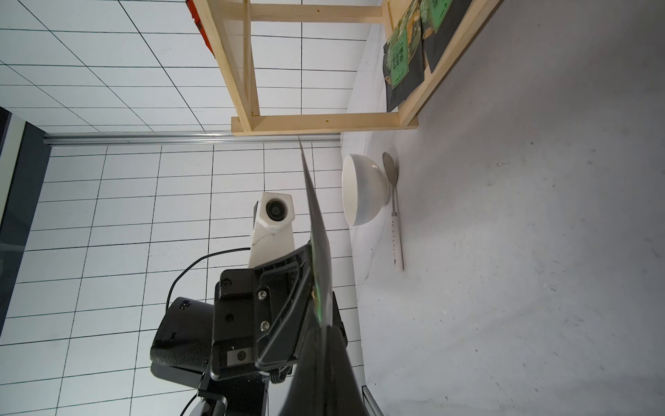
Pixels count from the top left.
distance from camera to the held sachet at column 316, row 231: 4.3 inches.
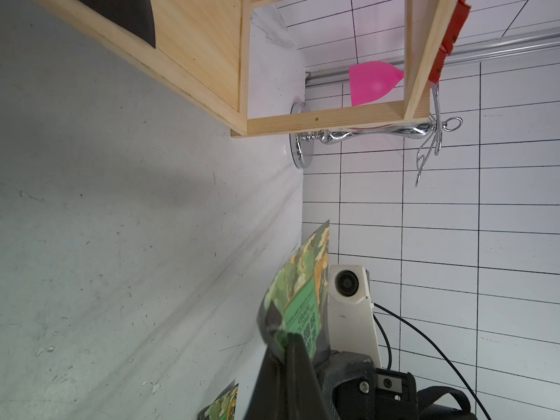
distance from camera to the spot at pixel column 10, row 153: 4.8 inches.
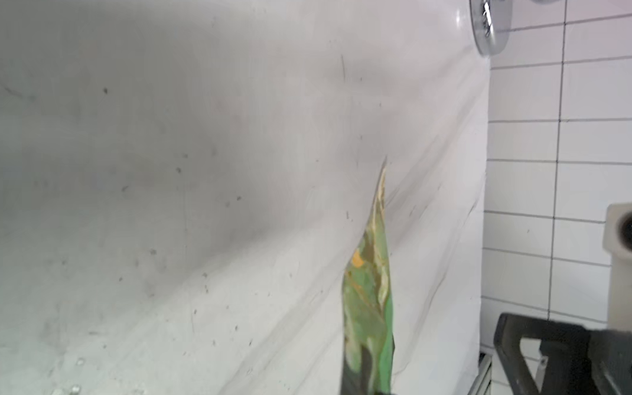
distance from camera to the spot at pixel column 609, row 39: 20.0 inches.
